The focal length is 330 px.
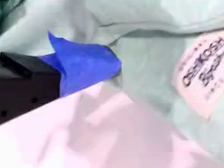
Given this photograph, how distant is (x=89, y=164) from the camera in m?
0.159

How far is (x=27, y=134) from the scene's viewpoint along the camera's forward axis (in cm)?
18.8

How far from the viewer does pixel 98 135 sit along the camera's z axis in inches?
6.22

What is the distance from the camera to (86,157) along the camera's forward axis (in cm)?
16.1

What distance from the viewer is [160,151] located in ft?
0.449

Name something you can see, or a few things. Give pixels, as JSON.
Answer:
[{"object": "label", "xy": [215, 73]}]

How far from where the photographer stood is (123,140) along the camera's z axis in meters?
0.148

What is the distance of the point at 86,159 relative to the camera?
0.161 m

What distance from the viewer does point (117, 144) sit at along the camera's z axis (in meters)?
0.150
